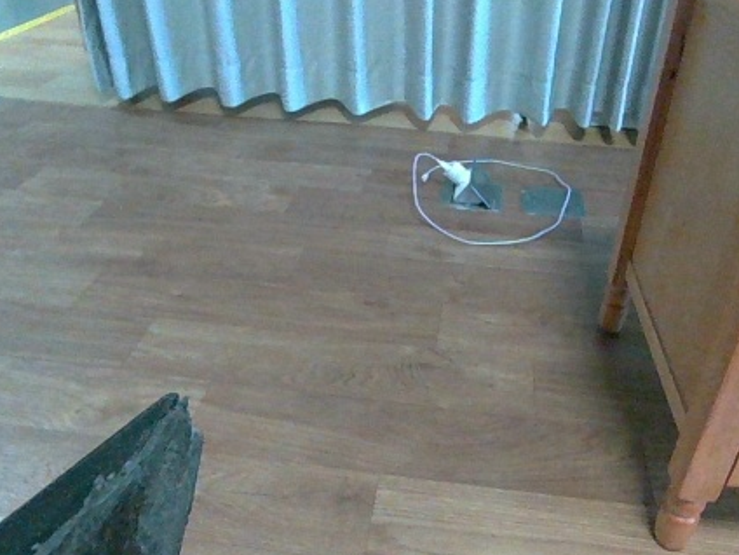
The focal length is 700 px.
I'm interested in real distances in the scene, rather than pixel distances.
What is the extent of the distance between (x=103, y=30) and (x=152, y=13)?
0.448 ft

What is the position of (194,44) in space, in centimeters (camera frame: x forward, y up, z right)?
(157.1, 51.8, -38.9)

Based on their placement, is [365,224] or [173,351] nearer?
[173,351]

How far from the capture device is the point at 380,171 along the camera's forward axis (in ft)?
4.628

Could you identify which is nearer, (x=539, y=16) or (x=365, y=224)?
(x=365, y=224)

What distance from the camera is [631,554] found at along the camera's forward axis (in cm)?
69.6

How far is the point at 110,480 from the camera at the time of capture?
0.259 feet

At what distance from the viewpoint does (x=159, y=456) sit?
0.086 m

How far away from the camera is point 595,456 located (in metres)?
0.812

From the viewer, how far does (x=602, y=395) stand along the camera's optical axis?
35.42 inches

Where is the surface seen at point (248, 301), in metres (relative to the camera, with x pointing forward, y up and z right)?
(1.051, -0.035, -0.180)

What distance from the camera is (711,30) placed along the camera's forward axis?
25.03 inches

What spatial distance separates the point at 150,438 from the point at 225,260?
1067 millimetres

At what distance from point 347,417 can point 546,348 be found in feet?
1.016

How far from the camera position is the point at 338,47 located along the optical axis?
60.46 inches

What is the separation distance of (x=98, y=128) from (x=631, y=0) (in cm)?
114.8

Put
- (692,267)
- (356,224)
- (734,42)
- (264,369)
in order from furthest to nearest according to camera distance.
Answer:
1. (356,224)
2. (264,369)
3. (692,267)
4. (734,42)

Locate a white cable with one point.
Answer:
(457, 175)
